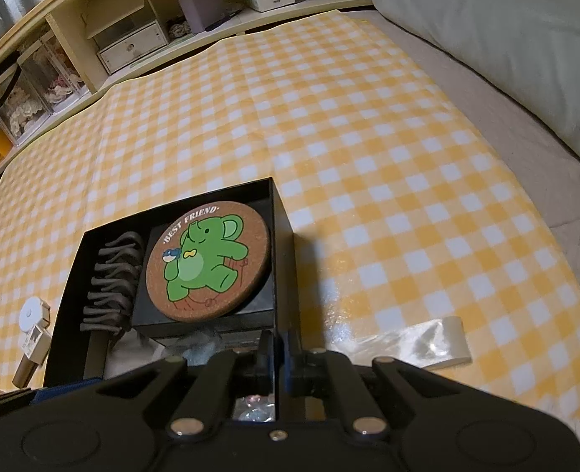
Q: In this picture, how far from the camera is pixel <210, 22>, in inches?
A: Looks like 23.4 inches.
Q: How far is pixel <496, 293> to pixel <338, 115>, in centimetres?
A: Looks like 26.4 centimetres.
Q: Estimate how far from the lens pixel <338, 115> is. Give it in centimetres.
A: 35.5 centimetres from the camera.
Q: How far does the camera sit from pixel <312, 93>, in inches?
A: About 15.4 inches.
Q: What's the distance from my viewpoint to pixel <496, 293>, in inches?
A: The depth is 7.9 inches.
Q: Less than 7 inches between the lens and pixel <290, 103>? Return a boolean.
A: false
